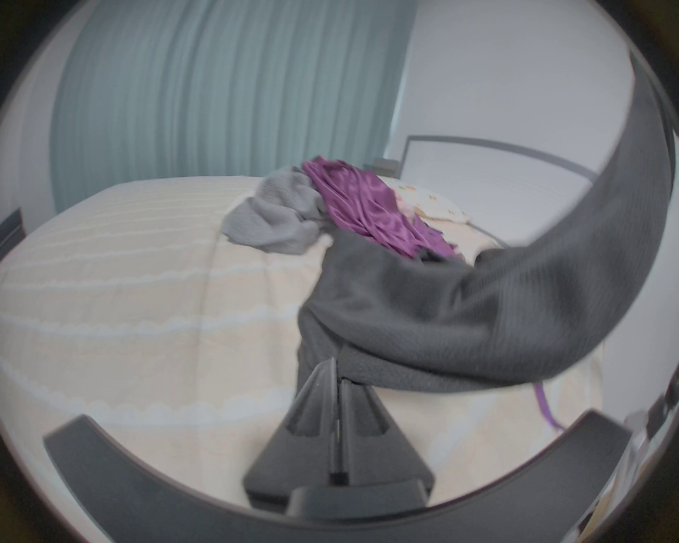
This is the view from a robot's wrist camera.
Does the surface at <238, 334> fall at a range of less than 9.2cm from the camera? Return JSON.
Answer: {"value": false}
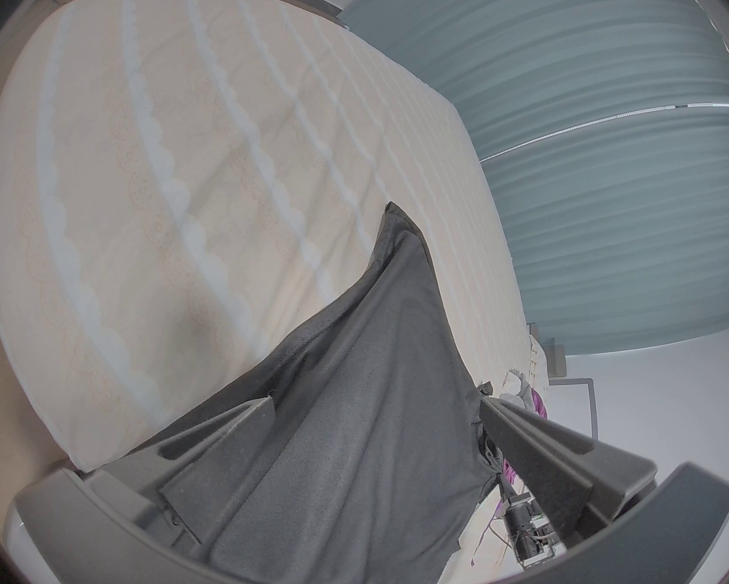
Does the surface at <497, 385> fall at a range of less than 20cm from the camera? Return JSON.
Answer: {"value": false}
